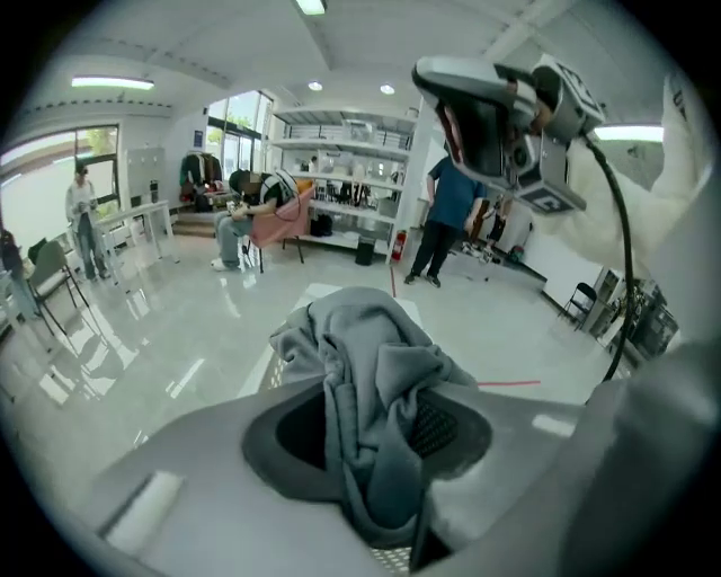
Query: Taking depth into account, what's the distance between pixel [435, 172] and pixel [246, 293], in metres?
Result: roughly 2.22 metres
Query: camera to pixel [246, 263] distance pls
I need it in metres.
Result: It's roughly 1.71 metres from the lens.
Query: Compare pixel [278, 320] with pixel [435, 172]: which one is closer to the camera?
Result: Pixel [278, 320] sits closer.
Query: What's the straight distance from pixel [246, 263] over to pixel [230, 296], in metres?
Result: It comes to 0.65 metres.
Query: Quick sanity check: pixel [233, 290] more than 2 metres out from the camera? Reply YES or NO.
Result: NO.
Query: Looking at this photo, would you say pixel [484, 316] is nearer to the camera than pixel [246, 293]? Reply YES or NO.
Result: NO.
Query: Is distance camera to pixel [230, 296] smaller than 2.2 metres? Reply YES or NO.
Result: YES.
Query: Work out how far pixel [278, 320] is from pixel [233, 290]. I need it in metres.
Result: I'd say 0.60 metres.
